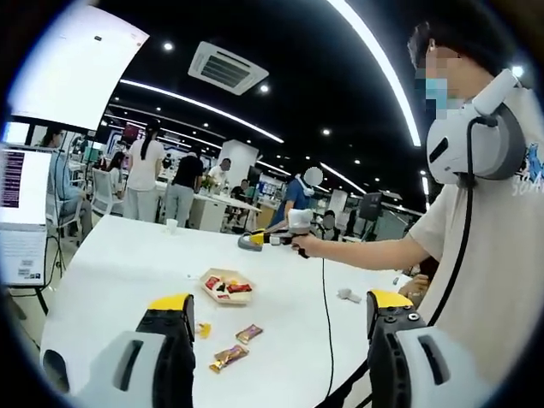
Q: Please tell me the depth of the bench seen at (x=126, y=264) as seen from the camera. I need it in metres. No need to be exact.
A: 0.5 metres
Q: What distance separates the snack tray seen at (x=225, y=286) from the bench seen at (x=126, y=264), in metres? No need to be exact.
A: 0.4 metres
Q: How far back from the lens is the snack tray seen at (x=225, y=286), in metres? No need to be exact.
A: 0.6 metres
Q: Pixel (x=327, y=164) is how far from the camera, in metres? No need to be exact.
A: 5.5 metres
